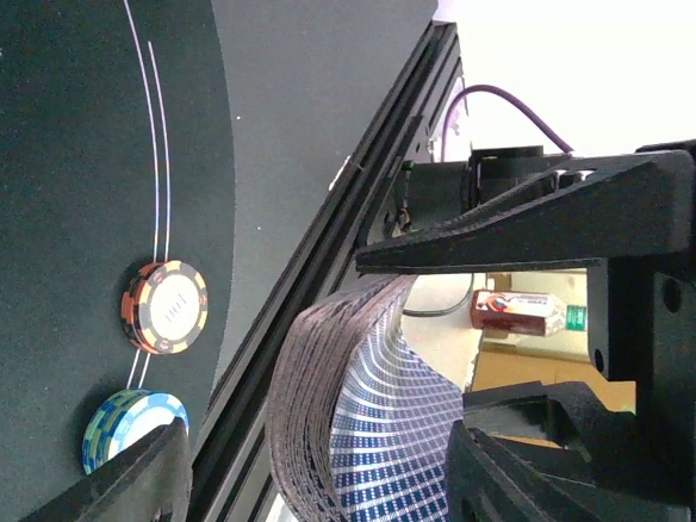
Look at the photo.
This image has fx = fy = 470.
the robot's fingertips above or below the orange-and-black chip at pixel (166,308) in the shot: Below
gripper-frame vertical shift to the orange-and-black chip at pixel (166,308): 2.1 cm down
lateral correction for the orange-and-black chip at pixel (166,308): Left
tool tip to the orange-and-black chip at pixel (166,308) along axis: 10.1 cm
